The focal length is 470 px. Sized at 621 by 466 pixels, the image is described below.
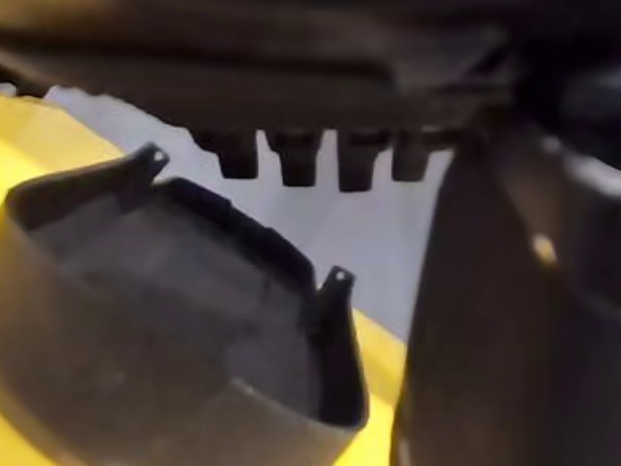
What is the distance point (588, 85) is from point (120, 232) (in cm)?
20.7

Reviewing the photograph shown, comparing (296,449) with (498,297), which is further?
(296,449)

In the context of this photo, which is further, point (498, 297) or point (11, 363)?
point (11, 363)

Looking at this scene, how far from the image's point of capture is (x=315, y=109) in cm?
6.0

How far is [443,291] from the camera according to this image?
6.0cm

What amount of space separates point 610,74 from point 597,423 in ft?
0.112

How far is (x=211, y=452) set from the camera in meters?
0.136

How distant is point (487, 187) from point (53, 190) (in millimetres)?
179

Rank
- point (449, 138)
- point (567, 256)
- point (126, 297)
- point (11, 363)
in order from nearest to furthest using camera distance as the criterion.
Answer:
point (567, 256) → point (449, 138) → point (11, 363) → point (126, 297)

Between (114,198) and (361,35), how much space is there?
0.207 meters

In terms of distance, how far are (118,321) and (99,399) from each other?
0.022 meters

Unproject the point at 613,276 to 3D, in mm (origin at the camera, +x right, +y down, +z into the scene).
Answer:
(26, 4, 41)

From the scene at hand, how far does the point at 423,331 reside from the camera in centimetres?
6.4

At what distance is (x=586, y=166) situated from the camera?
0.043 m

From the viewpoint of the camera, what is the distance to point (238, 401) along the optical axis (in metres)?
0.133

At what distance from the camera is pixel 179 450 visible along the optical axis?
134 mm

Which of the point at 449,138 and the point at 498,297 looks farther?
the point at 449,138

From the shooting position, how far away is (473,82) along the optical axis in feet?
0.170

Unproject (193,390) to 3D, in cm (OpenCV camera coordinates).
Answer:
(-3.1, 4.3, 13.2)

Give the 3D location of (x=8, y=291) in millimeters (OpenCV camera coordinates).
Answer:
(-87, 17, 140)

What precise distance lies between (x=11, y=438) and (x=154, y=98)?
0.379 feet

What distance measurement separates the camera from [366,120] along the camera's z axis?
6.0 cm

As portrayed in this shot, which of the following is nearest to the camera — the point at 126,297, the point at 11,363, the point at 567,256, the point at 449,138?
the point at 567,256
